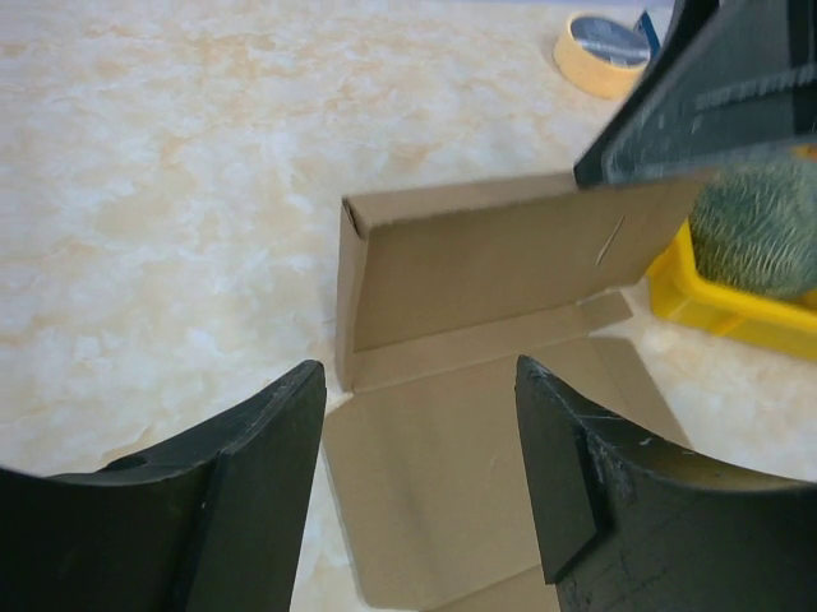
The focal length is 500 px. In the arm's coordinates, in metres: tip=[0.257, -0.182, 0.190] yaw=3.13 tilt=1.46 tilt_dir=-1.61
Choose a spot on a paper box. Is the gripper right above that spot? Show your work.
Paper box: at (464, 279)
Going straight down, the gripper lands at: (353, 499)
Offset right in the image ≈ 0.052 m
Offset up in the image ≈ 0.118 m
Image right, in the arm's axes = (cos(yaw), sin(yaw)) = (cos(3.13), sin(3.13)) = (-1.000, 0.012)
Image up, in the arm's axes = (-sin(yaw), cos(yaw)) = (-0.012, -1.000)
Move = offset right × image right + offset up × image up = 0.052 × (-1.000, 0.012) + 0.118 × (-0.012, -1.000) = (-0.053, -0.117) m
New position = tip + move = (0.257, -0.182) + (-0.053, -0.117) = (0.204, -0.299) m
Distance to move = √((-0.053)² + (-0.117)²) = 0.128 m
Lined up (within 0.02 m)? 0.128 ≥ 0.02, so no
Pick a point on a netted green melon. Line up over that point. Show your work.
Netted green melon: at (753, 219)
Going straight down, the gripper lands at: (353, 499)
Offset right in the image ≈ 0.259 m
Offset up in the image ≈ 0.181 m
Image right, in the arm's axes = (cos(yaw), sin(yaw)) = (cos(3.13), sin(3.13)) = (-1.000, 0.012)
Image up, in the arm's axes = (-sin(yaw), cos(yaw)) = (-0.012, -1.000)
Move = offset right × image right + offset up × image up = 0.259 × (-1.000, 0.012) + 0.181 × (-0.012, -1.000) = (-0.261, -0.178) m
New position = tip + move = (0.257, -0.182) + (-0.261, -0.178) = (-0.004, -0.360) m
Distance to move = √((-0.261)² + (-0.178)²) = 0.316 m
Lined up to begin with (within 0.02 m)? 0.316 ≥ 0.02, so no
